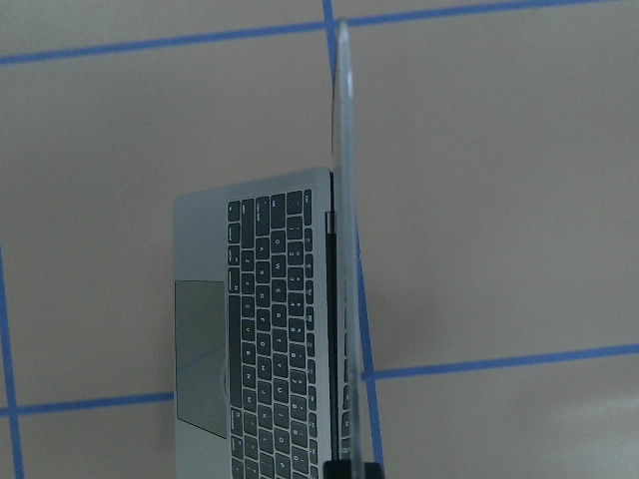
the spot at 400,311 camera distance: 48.5 cm.
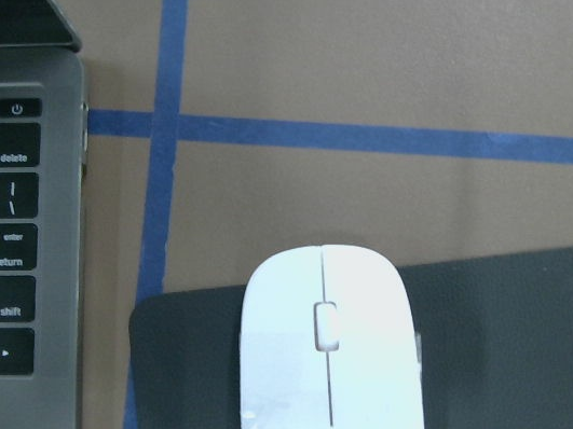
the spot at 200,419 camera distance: 18.4 cm.
